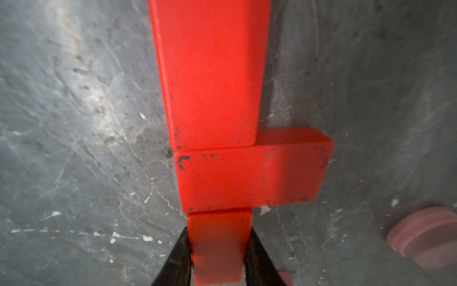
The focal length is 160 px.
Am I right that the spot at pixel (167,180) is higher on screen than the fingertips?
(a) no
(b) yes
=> b
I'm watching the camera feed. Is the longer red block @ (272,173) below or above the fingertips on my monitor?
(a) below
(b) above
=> b
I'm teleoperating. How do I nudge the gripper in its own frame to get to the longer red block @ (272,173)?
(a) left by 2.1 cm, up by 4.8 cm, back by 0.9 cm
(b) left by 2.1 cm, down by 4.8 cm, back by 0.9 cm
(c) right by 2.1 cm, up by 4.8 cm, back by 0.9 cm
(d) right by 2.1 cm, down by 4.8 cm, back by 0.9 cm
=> c
